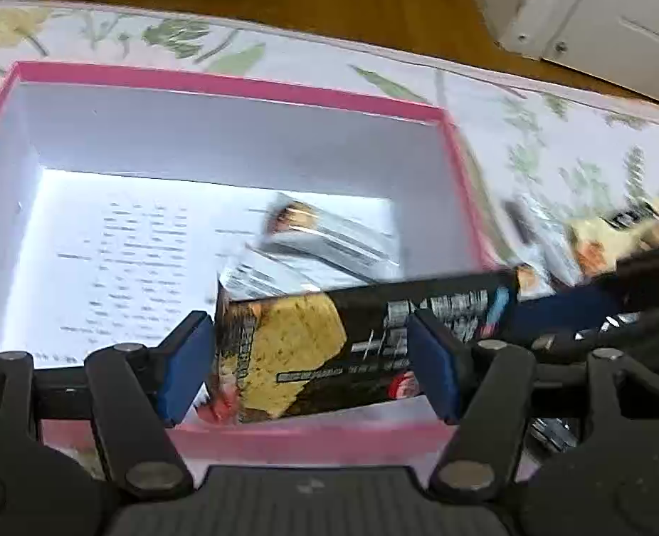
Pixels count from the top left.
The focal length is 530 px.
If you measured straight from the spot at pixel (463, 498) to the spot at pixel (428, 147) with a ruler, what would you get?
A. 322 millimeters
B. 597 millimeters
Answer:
A.
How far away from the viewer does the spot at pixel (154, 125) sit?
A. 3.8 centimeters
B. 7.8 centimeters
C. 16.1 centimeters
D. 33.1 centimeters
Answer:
D.
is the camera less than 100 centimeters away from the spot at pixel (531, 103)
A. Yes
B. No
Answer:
A.
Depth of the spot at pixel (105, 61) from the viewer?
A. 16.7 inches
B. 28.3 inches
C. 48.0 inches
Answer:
A.
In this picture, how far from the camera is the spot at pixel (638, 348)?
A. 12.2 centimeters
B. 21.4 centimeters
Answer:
A.
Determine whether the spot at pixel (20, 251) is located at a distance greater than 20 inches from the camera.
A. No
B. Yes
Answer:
A.
